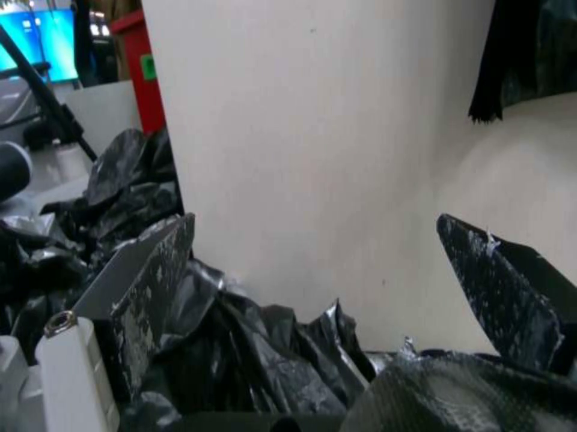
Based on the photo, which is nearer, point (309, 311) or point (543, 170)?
point (543, 170)

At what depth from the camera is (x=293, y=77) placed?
456mm

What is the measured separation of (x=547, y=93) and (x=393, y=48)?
19.7cm

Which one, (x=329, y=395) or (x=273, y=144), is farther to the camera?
(x=273, y=144)

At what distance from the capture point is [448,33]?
1.291 feet

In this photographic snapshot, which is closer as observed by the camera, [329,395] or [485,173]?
[329,395]

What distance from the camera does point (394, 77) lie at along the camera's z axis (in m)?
0.424

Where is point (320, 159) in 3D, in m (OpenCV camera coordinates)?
(0.049, -0.071, 0.485)

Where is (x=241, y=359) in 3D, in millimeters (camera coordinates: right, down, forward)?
(-58, 129, 353)

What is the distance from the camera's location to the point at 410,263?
505 millimetres

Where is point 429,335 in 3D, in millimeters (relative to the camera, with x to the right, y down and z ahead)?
(255, 164, 538)

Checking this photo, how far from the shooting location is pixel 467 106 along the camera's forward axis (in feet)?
1.361

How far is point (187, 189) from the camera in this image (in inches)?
21.95

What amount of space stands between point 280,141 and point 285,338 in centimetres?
23.6

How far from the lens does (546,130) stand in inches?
15.90

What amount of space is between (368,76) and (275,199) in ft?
0.702

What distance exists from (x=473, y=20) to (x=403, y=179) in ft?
0.598

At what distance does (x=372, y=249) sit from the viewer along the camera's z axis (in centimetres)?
51.3

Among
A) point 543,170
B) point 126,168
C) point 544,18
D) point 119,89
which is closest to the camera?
point 544,18

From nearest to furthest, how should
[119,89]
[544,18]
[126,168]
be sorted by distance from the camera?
[544,18] → [126,168] → [119,89]

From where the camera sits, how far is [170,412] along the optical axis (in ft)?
1.233

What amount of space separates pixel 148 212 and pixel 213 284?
19.7cm

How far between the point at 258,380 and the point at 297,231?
9.41 inches
